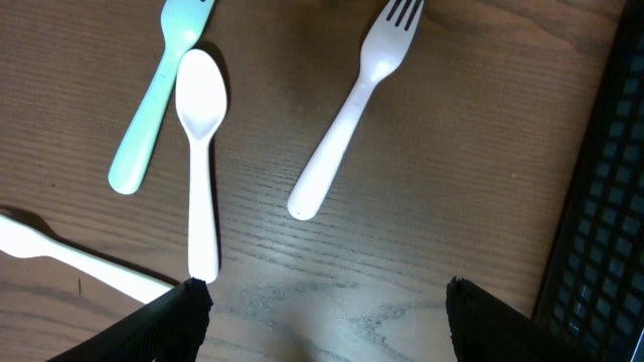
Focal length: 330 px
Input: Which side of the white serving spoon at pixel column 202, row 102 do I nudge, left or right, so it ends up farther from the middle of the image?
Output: right
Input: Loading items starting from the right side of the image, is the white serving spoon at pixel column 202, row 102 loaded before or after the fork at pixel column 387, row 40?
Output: after
